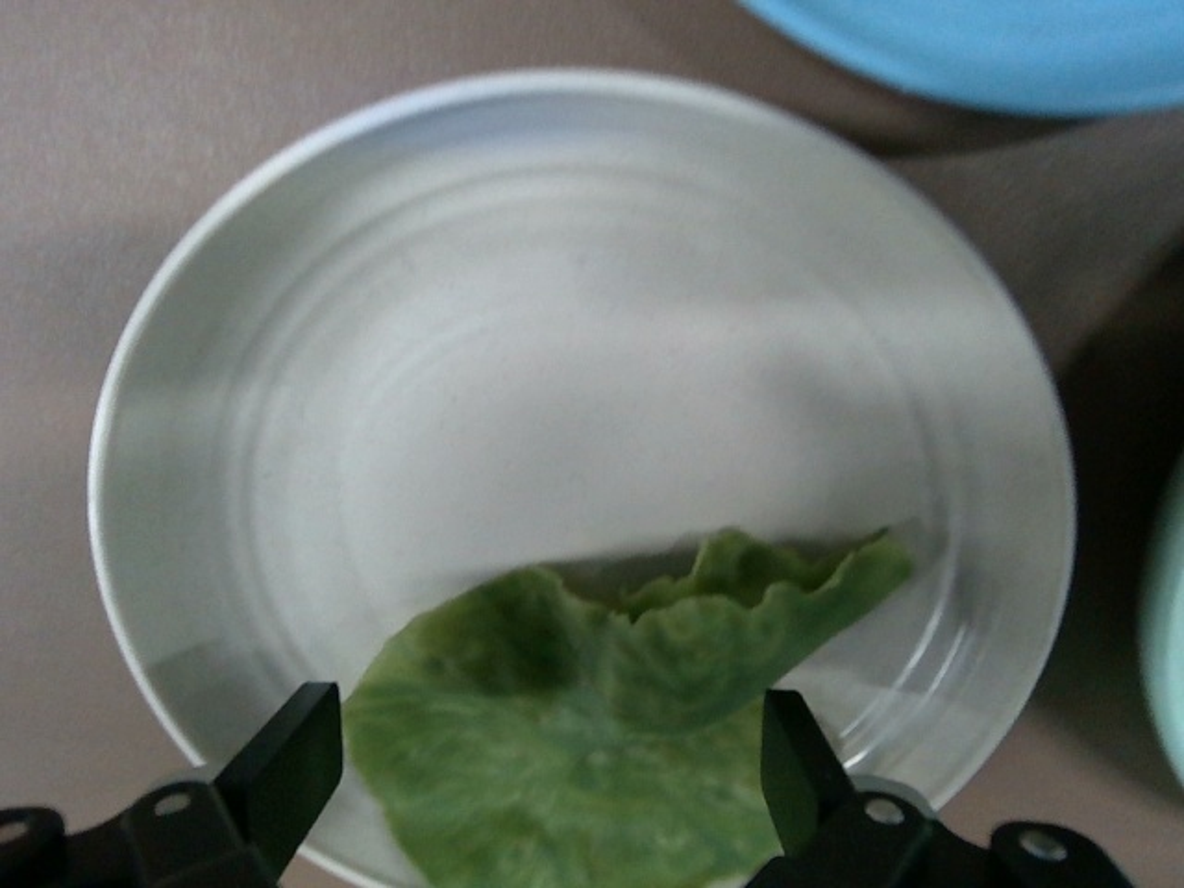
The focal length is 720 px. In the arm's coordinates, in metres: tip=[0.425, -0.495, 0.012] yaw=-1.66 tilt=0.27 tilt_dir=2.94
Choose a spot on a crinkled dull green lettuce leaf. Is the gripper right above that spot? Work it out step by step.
Crinkled dull green lettuce leaf: at (548, 739)
Going straight down, the gripper lands at: (555, 699)
Error right in the picture: about -0.002 m
Error up in the picture: about -0.013 m
Picture right, in the arm's axes = (cos(yaw), sin(yaw)) = (cos(-1.66), sin(-1.66)) = (-0.089, -0.996)
Picture up, in the arm's axes = (-sin(yaw), cos(yaw)) = (0.996, -0.089)
Move = error right * picture right + error up * picture up = -0.002 * (-0.089, -0.996) + (-0.013) * (0.996, -0.089) = (-0.013, 0.003) m
Target = tip + move = (0.425, -0.495) + (-0.013, 0.003) = (0.412, -0.492) m
Length of the move = sqrt((-0.013)^2 + 0.003^2) = 0.013 m
Lined up (within 0.02 m)? 0.013 < 0.02, so yes
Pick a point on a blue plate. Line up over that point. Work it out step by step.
Blue plate: at (1022, 56)
Going straight down, the gripper lands at: (555, 699)
Error right in the picture: about 0.082 m
Error up in the picture: about 0.135 m
Picture right, in the arm's axes = (cos(yaw), sin(yaw)) = (cos(-1.66), sin(-1.66)) = (-0.089, -0.996)
Picture up, in the arm's axes = (-sin(yaw), cos(yaw)) = (0.996, -0.089)
Move = error right * picture right + error up * picture up = 0.082 * (-0.089, -0.996) + 0.135 * (0.996, -0.089) = (0.127, -0.094) m
Target = tip + move = (0.425, -0.495) + (0.127, -0.094) = (0.552, -0.589) m
Length of the move = sqrt(0.127^2 + (-0.094)^2) = 0.158 m
Lined up to begin with (within 0.02 m)? 0.158 >= 0.02, so no
